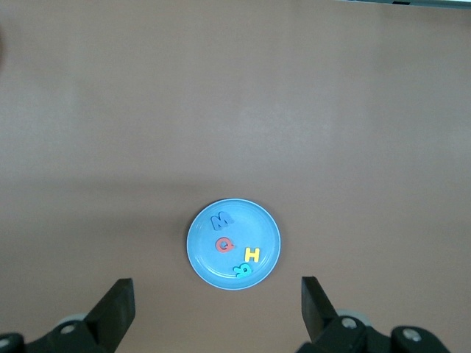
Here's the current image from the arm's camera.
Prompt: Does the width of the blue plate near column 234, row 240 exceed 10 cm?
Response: yes

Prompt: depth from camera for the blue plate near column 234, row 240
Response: About 614 mm from the camera.

